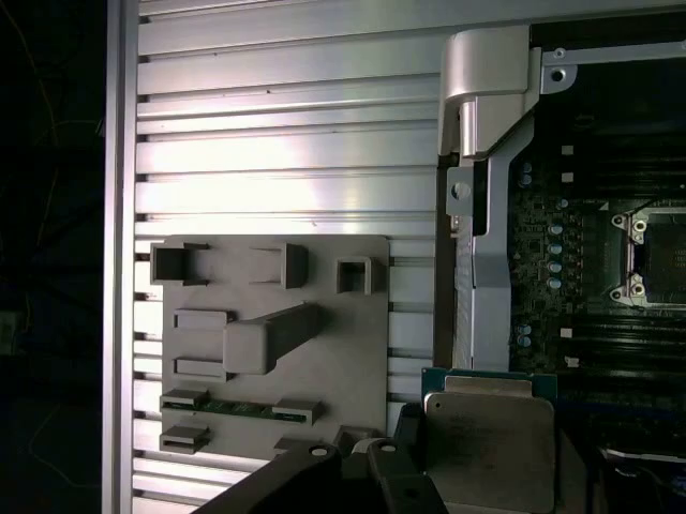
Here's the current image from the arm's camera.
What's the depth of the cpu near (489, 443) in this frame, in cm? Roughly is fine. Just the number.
12
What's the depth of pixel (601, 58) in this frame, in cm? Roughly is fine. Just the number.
18
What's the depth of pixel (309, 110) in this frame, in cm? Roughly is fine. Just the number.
38
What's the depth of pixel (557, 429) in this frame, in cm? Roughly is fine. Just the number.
11
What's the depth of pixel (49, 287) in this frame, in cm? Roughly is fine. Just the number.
136
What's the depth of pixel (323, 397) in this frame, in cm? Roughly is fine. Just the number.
37
